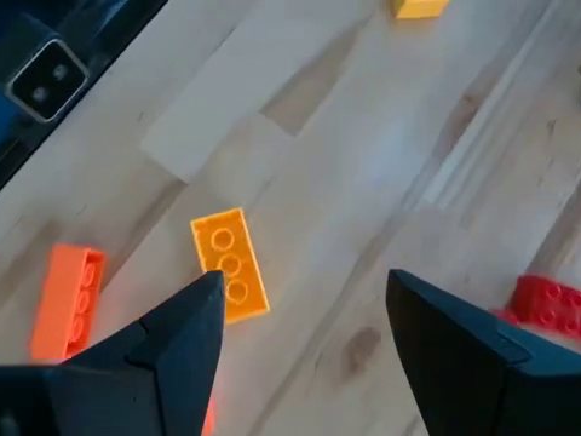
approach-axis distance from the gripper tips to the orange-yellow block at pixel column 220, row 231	122 mm
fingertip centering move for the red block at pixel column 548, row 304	164 mm to the right, 80 mm down
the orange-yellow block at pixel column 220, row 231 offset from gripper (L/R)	41 mm to the left
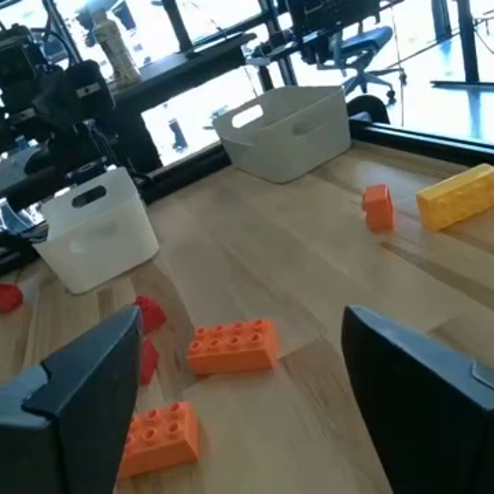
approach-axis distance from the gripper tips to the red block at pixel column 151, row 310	276 mm
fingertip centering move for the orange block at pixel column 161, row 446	37 mm to the left, 153 mm down
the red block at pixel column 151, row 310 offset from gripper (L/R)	60 mm to the left
